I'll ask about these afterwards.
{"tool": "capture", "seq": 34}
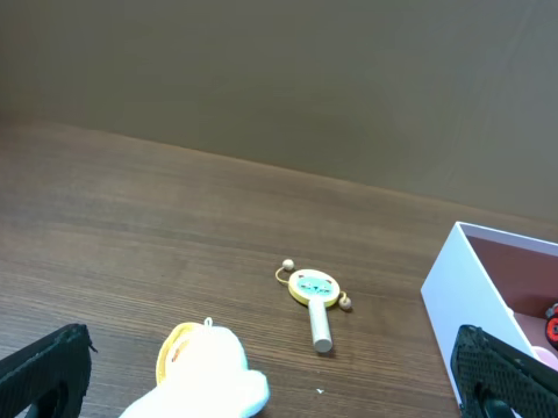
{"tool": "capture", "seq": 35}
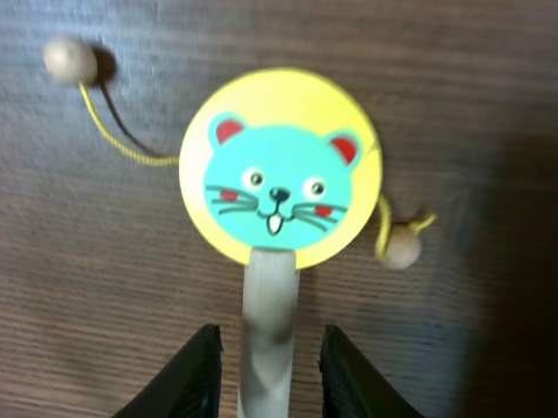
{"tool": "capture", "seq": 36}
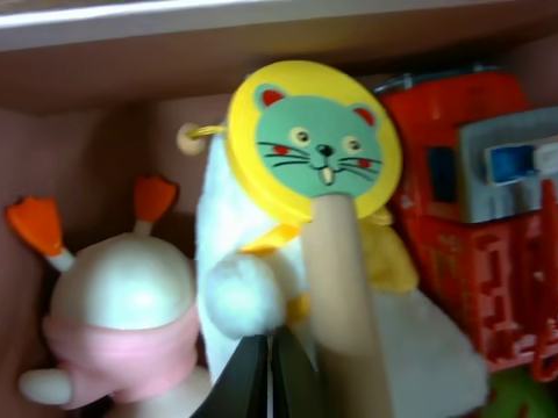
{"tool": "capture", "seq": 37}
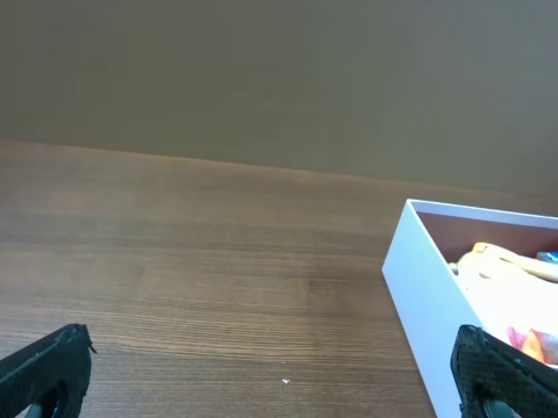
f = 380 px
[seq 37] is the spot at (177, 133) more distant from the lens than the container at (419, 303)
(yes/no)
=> Yes.
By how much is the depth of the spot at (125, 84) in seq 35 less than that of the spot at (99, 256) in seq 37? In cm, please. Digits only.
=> 27.3
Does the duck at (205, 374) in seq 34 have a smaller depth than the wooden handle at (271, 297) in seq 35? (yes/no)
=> No.
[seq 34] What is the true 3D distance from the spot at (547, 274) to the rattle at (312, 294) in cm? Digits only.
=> 24.1
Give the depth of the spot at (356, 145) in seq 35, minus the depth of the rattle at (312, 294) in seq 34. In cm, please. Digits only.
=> -26.2
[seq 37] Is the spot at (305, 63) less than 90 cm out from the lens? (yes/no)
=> Yes.
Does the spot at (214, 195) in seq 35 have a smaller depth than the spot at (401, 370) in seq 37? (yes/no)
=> Yes.
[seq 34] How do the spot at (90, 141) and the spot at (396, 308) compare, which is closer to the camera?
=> spot at (396, 308)
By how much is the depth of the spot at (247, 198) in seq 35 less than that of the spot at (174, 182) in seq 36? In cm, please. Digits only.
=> 5.8
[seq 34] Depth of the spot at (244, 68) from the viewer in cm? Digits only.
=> 55.0
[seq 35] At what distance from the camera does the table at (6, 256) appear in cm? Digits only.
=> 11.3
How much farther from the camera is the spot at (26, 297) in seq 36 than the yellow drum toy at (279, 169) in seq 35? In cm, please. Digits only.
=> 2.3
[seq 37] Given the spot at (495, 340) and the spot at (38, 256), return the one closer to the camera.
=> spot at (495, 340)
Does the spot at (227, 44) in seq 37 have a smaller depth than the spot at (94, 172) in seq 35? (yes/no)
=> No.
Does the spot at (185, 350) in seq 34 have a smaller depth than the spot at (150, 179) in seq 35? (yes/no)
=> No.
